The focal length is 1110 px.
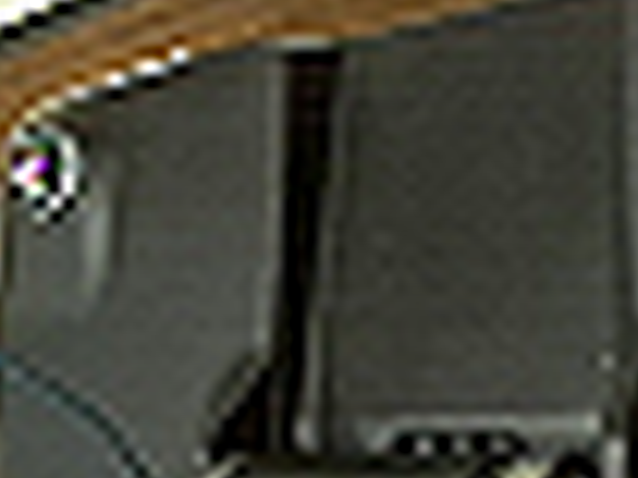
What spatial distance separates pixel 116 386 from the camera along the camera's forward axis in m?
0.632

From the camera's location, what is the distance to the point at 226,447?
0.566 m

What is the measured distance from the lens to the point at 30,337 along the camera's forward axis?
68.1cm

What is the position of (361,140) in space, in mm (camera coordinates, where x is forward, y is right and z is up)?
(627, 25, 55)

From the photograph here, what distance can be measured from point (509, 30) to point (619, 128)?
9.5 cm

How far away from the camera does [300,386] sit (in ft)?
1.922

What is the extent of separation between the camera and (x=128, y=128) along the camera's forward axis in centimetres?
67.3

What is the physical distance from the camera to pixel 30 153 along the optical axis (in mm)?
690

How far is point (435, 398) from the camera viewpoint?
1.785 feet

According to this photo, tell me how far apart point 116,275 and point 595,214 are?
0.281 m

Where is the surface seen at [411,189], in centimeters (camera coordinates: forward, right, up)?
(59.6, 5.0, 2.6)

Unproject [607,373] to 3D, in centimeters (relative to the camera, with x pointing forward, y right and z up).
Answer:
(49.3, 13.1, -6.1)

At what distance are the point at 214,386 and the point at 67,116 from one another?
0.693 ft

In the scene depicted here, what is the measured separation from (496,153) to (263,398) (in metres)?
0.175

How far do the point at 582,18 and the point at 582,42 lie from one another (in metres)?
0.014

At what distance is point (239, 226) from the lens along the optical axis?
60.8 cm

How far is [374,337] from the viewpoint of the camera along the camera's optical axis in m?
0.577

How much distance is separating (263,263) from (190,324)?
0.185 ft
